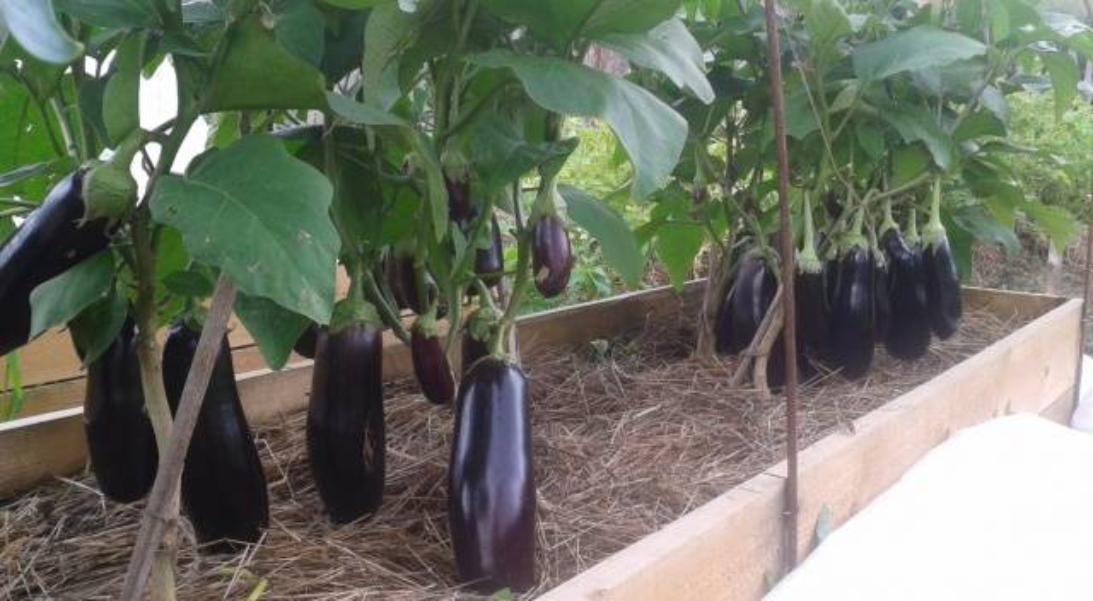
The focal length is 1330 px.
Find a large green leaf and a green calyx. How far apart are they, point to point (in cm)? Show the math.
Large green leaf: pixel (605, 105), depth ~ 105.1 cm
Green calyx: pixel (111, 185), depth ~ 92.9 cm
Difference across the image ~ 35.7 cm
Depth difference = 105.1 - 92.9 = 12.2 cm
Straight-line distance = sqrt(difference across the image**2 + depth difference**2) = sqrt(35.7**2 + 12.2**2) = 37.7 cm
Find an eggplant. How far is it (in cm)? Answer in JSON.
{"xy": [492, 480], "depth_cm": 118.8}
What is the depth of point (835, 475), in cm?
152.4
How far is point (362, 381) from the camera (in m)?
1.261
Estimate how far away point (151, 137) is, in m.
0.975
